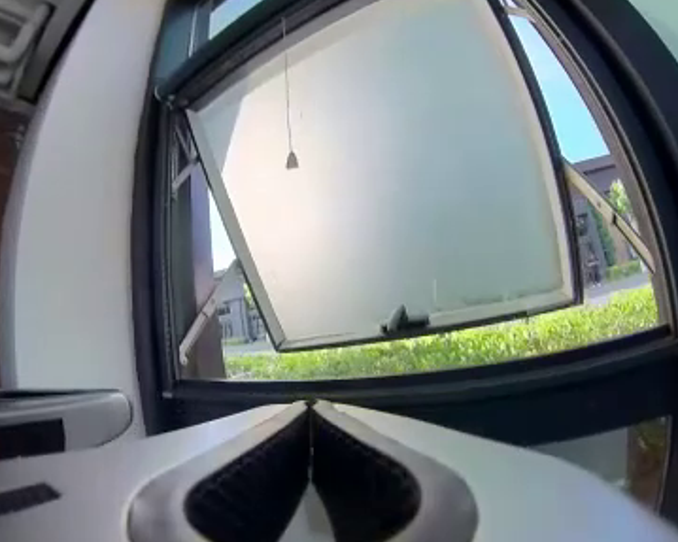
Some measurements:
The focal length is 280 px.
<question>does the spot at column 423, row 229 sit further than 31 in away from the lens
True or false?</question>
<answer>false</answer>
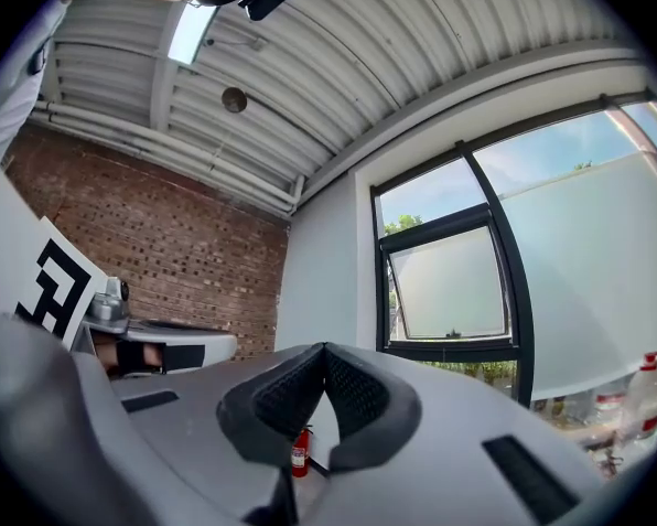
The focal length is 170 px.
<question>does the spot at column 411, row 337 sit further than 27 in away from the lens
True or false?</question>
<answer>true</answer>
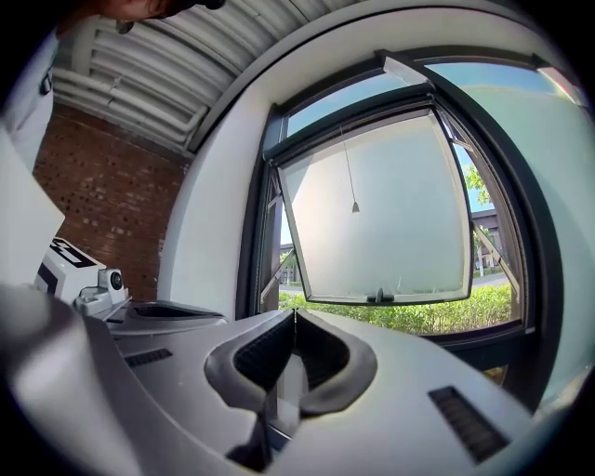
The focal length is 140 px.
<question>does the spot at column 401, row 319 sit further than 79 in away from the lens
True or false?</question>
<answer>false</answer>
